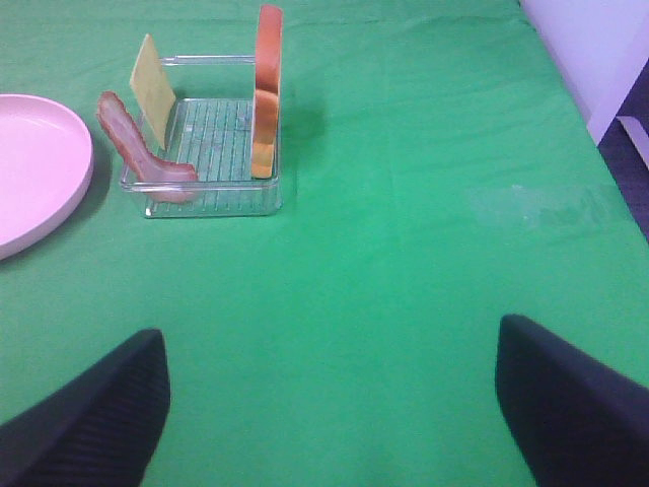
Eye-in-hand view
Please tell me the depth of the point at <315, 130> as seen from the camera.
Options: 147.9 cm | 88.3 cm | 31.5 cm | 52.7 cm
52.7 cm

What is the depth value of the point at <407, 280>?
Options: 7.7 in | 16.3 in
16.3 in

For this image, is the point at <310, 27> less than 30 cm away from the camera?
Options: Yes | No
No

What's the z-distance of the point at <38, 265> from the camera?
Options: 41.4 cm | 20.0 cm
41.4 cm

